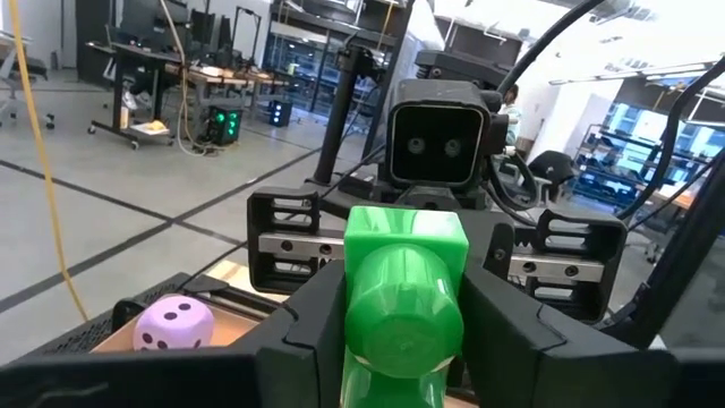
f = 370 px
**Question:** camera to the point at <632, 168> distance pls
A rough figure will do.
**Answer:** Looks like 181 inches.

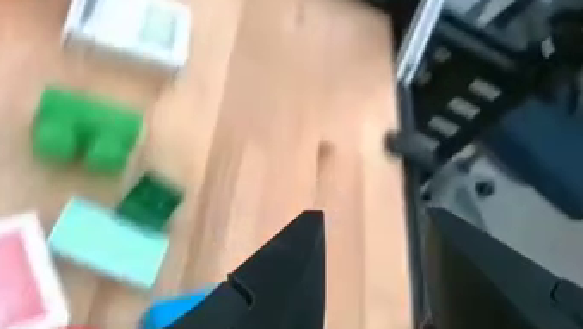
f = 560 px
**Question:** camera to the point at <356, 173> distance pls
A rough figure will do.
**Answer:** Looks like 19 inches.

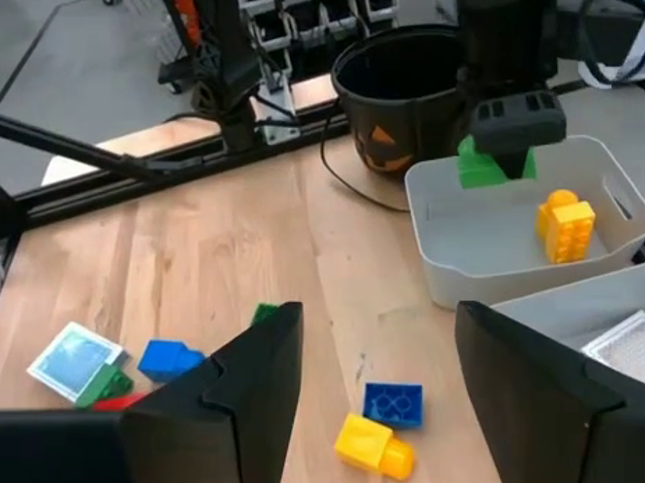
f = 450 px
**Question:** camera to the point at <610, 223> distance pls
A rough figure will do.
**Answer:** Looks like 16 inches.

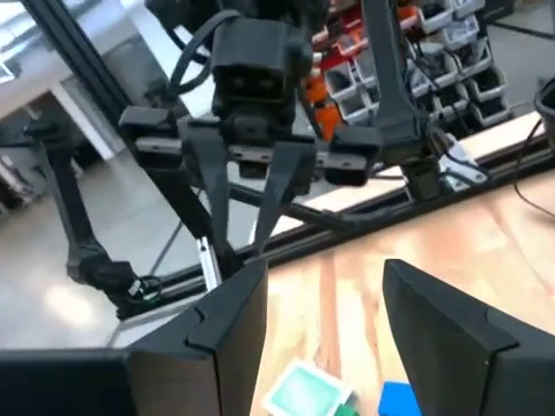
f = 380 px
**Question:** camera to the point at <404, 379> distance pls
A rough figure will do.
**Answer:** Looks like 15 inches.

